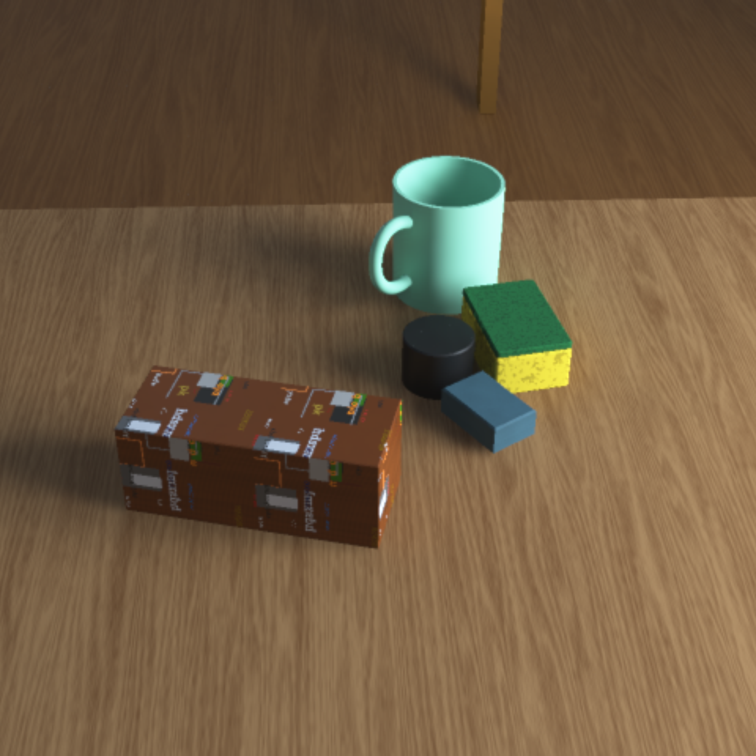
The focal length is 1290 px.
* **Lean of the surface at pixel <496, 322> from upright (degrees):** 90
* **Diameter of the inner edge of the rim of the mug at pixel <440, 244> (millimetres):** 80
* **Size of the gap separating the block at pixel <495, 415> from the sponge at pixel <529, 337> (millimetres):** 5
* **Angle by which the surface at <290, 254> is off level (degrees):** 0
